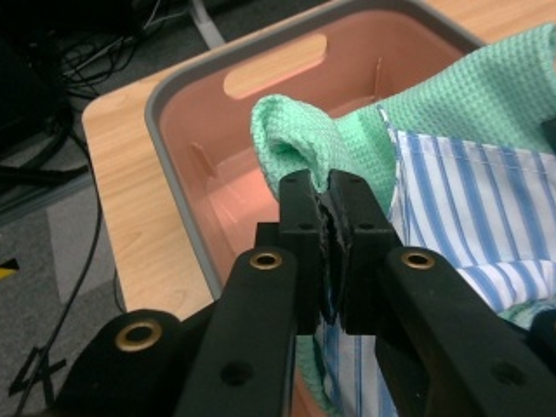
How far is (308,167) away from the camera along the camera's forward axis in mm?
98

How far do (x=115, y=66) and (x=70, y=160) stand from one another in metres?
0.472

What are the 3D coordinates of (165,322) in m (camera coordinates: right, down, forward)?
(-0.018, 0.018, 0.061)

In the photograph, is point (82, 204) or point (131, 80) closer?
point (82, 204)

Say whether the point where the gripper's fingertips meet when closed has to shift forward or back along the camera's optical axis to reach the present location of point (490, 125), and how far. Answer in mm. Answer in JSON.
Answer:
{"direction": "forward", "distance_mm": 21}

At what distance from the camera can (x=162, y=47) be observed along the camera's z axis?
160.1 centimetres

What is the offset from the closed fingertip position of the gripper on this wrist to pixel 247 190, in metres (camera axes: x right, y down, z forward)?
(-0.038, -0.016, 0.180)

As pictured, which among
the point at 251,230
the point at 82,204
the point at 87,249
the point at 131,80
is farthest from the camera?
the point at 131,80

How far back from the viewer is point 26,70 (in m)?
1.203

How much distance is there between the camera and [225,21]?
1629 mm

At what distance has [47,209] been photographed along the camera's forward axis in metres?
1.252

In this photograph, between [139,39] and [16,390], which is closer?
[16,390]

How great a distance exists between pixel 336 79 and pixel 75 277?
1060mm

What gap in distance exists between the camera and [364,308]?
0.250 ft

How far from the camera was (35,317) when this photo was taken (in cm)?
105.3

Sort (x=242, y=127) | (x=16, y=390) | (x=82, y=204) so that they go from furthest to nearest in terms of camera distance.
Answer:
(x=82, y=204)
(x=16, y=390)
(x=242, y=127)

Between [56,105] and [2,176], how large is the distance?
0.319 m

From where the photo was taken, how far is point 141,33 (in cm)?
146.2

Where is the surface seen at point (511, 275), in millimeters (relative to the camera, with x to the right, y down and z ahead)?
(72, 21, 112)

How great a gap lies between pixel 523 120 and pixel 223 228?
0.657 feet

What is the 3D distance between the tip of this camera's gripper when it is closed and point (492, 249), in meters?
0.062

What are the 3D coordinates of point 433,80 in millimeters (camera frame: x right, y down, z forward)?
(60, -49, 143)

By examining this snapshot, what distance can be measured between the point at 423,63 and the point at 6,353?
3.954 ft

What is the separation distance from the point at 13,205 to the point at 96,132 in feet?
3.761

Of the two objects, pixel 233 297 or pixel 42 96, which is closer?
pixel 233 297

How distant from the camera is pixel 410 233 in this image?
0.122m

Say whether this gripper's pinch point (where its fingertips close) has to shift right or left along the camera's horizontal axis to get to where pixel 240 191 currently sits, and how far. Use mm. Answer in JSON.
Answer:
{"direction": "left", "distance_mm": 43}
